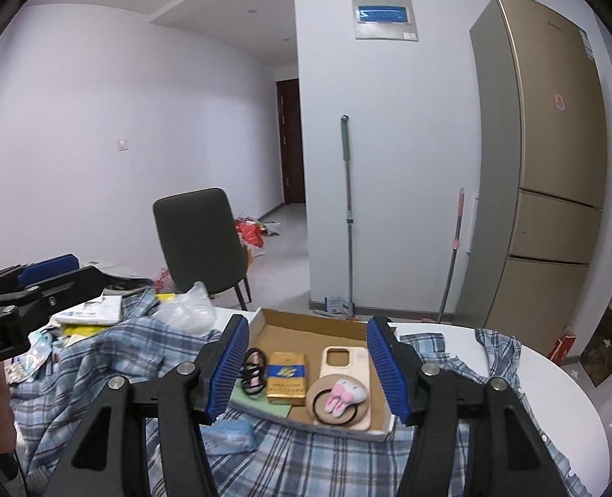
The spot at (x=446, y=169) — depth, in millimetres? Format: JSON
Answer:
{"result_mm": 1079}
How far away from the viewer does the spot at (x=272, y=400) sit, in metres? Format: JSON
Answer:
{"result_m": 0.285}
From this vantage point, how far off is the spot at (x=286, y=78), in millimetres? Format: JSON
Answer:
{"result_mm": 3376}
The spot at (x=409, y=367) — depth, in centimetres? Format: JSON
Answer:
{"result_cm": 7.1}
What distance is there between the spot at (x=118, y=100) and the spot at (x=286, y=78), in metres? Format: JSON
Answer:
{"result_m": 2.957}
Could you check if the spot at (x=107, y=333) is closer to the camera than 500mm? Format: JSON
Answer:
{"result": true}
